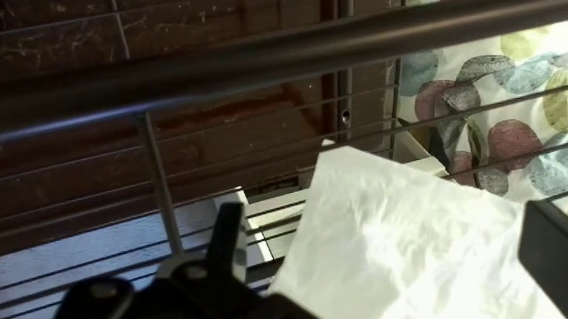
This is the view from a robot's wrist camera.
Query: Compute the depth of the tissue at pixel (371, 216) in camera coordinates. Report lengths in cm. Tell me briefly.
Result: Roughly 19.4 centimetres from the viewpoint.
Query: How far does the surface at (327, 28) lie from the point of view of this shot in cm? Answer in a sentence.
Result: It's about 14.6 centimetres away.
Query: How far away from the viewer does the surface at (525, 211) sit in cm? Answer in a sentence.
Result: The depth is 15.8 centimetres.
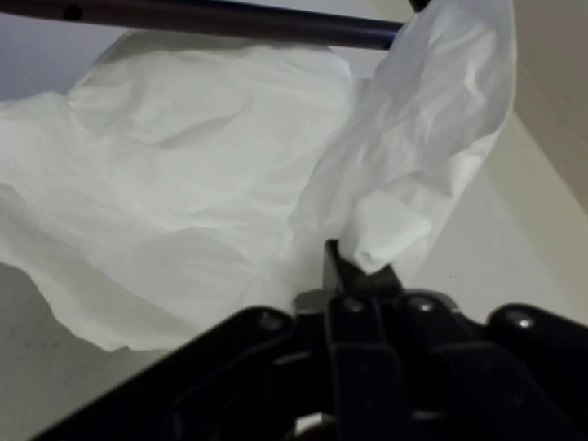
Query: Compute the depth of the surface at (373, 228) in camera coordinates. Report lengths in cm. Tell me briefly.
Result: Roughly 15.9 centimetres from the viewpoint.
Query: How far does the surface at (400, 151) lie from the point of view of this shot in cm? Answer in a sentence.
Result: It's about 18.6 centimetres away.
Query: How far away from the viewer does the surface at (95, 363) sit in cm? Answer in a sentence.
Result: The depth is 45.4 centimetres.
